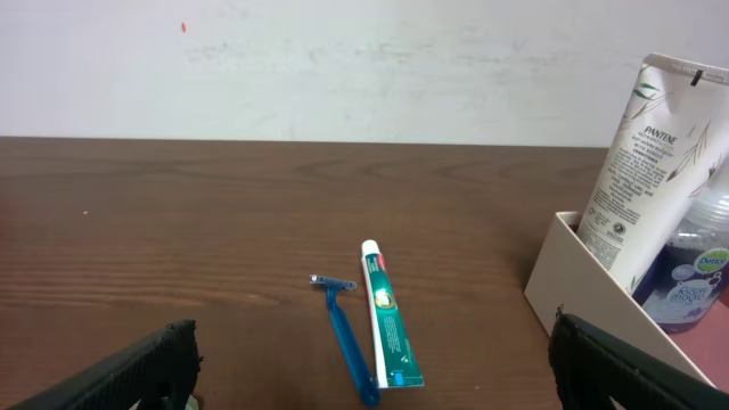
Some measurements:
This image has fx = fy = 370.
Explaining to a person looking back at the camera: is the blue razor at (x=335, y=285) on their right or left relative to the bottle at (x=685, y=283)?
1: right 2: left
1
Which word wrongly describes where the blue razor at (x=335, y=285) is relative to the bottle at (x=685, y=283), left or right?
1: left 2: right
2
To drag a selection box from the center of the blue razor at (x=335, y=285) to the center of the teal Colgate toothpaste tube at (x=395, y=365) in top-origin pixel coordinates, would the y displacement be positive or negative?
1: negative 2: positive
2
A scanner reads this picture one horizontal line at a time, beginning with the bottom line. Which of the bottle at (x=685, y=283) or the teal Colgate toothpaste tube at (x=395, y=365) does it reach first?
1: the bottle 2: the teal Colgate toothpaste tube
2
